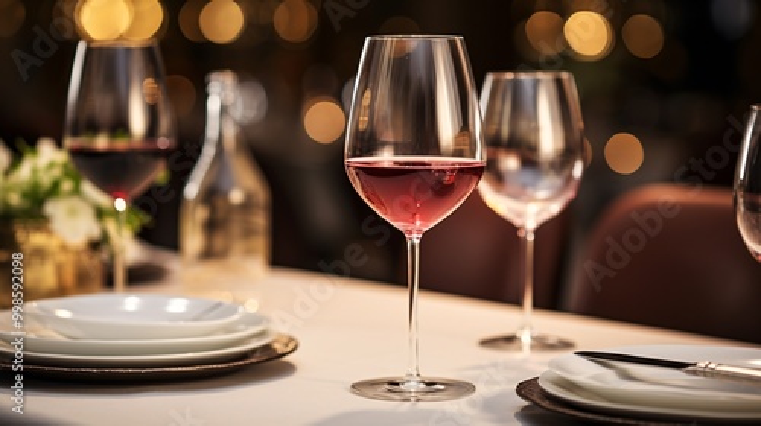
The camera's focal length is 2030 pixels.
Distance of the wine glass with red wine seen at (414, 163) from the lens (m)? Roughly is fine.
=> 1.3
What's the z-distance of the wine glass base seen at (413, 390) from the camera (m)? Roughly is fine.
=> 1.3
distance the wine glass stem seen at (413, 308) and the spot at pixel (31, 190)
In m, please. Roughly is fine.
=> 0.5
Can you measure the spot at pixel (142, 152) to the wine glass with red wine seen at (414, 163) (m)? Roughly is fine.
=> 0.4
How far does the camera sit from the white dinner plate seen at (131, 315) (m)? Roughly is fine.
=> 1.4
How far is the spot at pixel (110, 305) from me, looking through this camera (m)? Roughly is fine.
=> 1.4
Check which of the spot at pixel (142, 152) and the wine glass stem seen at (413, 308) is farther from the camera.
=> spot at pixel (142, 152)
